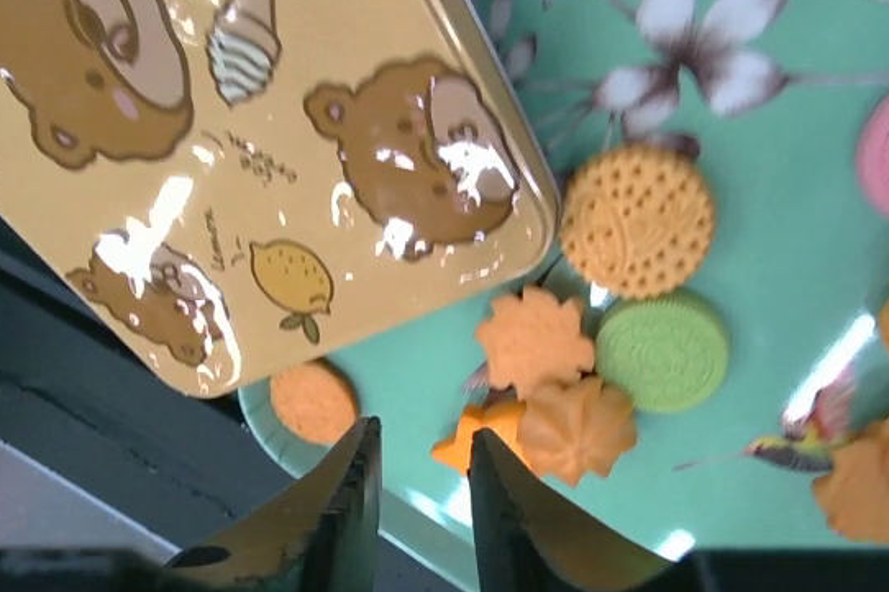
The gap between the jaw tips and the orange cookie at [638, 227] is about 4.0 inches.
The gap between the jaw tips and the mint-green tray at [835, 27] is about 6.0 inches.
The gap between the jaw tips and the lid at [269, 156] is about 4.1 inches.
